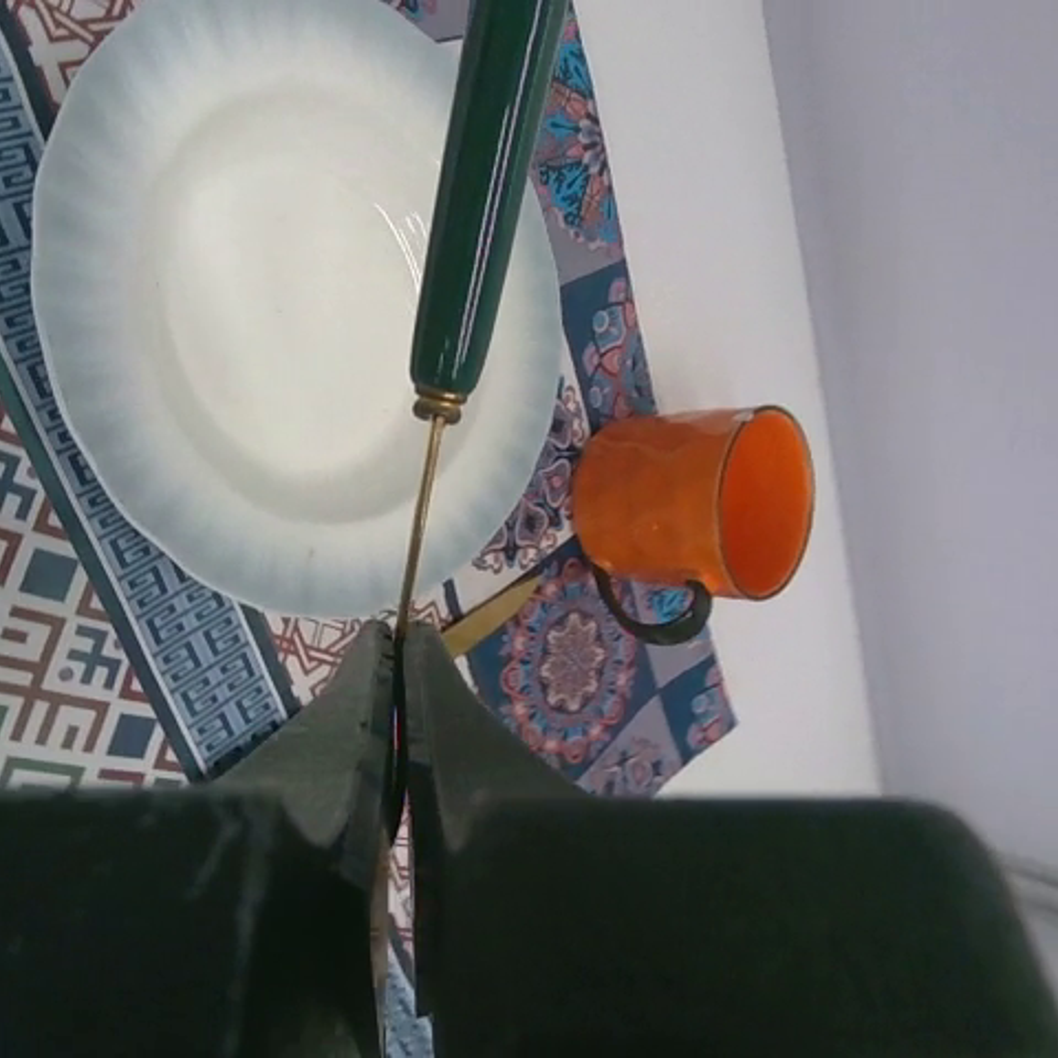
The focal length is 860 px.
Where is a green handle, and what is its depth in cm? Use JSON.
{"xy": [510, 42], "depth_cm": 10.9}
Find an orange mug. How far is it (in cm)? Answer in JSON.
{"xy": [693, 501], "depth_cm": 36.9}
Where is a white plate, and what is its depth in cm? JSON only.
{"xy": [241, 166], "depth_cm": 28.7}
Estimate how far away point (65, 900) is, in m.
0.03
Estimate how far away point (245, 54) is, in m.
0.26
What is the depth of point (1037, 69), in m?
0.47
